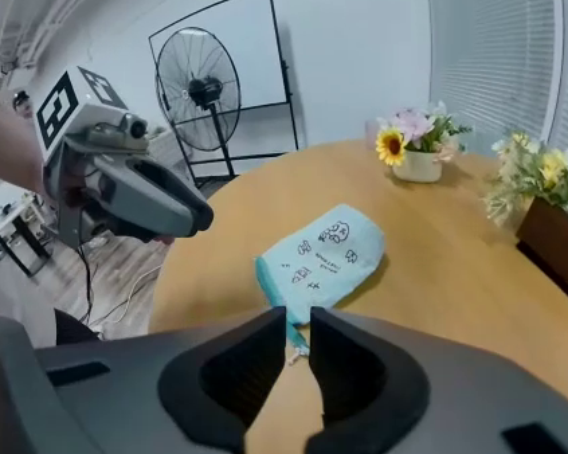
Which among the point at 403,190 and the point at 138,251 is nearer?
the point at 403,190

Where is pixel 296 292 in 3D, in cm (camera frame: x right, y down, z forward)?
(1.5, 8.7, 26.5)

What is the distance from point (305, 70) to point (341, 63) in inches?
12.31

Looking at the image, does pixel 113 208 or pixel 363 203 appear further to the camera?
pixel 363 203

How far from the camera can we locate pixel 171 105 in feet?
5.506

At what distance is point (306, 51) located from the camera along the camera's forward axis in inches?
52.25

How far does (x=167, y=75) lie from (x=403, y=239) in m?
1.636

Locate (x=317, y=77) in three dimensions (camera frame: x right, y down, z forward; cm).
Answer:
(26.6, -126.3, 144.1)

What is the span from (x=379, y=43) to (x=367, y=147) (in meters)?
1.259

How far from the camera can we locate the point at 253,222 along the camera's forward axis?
443 mm

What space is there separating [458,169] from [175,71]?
162.3 centimetres

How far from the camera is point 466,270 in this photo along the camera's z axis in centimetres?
24.6

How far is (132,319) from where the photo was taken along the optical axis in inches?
45.84

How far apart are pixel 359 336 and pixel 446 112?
554mm

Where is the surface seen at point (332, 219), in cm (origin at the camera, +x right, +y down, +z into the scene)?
(7.4, -1.1, 30.6)

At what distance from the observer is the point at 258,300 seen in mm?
291

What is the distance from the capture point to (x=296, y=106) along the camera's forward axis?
1666mm

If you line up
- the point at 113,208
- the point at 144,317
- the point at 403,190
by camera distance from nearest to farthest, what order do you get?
the point at 113,208
the point at 403,190
the point at 144,317

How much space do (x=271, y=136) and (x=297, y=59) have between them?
2.386ft

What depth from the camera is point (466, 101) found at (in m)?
0.700

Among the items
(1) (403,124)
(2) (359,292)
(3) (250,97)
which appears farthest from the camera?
(3) (250,97)

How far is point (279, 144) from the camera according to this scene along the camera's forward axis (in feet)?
6.071

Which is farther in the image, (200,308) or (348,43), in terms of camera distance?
(348,43)
